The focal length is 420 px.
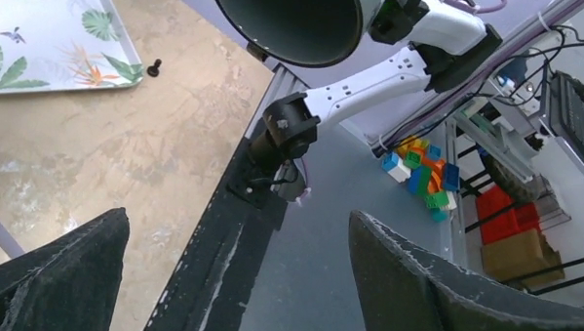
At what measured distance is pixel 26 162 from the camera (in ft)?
1.620

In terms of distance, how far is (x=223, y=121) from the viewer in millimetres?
751

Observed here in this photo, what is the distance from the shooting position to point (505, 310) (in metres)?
0.067

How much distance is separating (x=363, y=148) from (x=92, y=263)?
0.896m

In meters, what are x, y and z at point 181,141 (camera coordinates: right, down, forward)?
(-0.180, -0.040, 0.666)

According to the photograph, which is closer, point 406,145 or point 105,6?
point 105,6

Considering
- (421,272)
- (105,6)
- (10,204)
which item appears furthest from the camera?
(105,6)

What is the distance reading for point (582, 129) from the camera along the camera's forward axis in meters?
0.756

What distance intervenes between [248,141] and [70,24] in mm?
350

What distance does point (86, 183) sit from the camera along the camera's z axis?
1.736 ft

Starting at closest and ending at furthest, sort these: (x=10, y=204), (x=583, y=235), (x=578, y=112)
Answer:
(x=10, y=204) < (x=578, y=112) < (x=583, y=235)

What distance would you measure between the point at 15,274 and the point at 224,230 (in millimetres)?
547

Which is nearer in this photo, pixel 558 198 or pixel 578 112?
pixel 578 112

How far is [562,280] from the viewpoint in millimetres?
2406

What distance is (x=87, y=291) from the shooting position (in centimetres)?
10.9

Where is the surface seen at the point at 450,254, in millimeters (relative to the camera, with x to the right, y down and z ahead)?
(347, 194, 958)

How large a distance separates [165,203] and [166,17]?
1.354 feet

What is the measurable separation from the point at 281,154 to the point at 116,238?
1.842 ft

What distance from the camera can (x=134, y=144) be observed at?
1.988 feet

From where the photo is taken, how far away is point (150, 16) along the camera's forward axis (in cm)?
77.5

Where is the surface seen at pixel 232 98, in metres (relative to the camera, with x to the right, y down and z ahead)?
(-0.116, -0.130, 0.797)

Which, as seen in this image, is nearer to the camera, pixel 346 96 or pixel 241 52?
pixel 346 96

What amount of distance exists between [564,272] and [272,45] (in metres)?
2.703
